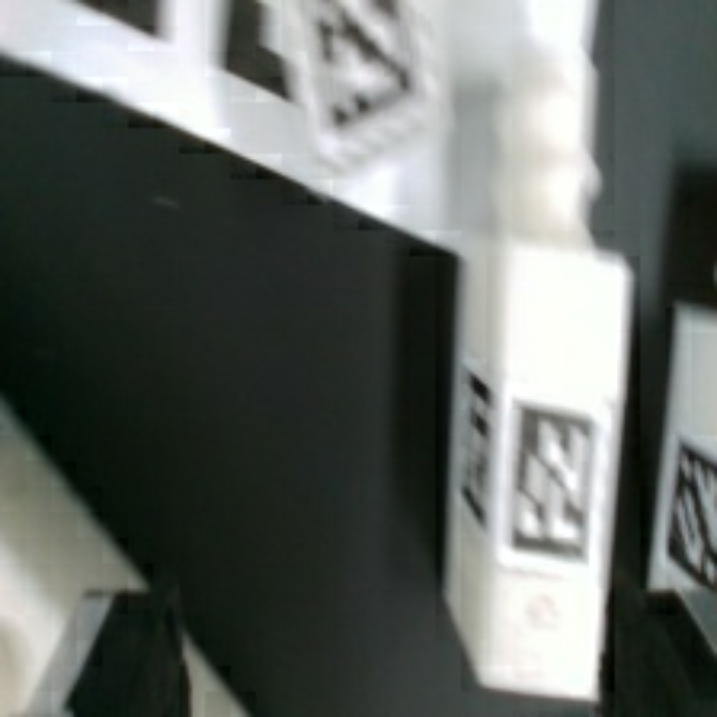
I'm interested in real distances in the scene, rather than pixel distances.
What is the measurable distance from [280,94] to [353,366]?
0.160 feet

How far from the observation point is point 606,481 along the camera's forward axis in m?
0.13

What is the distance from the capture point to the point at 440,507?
0.521ft

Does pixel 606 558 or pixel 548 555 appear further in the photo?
pixel 606 558

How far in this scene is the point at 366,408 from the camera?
153 millimetres

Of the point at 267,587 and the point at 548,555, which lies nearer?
the point at 548,555

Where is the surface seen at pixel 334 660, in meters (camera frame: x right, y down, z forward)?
(-0.009, 0.054, 0.158)

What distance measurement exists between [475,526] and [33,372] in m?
0.12

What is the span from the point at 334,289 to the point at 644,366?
10.1 centimetres

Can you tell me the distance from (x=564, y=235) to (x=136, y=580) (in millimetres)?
132

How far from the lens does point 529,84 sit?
5.82 inches

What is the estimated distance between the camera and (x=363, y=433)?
15.4 centimetres

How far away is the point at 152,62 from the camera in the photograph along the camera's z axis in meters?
0.14

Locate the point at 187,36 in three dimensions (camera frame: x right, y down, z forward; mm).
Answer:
(-48, -48, 138)

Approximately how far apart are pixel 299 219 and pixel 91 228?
0.185ft

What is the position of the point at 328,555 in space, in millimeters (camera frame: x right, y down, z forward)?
(-11, 35, 155)

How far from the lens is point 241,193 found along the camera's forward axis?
0.14 metres

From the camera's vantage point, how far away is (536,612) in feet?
0.44

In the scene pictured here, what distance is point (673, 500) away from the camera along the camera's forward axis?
166mm

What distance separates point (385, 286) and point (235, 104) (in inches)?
2.03
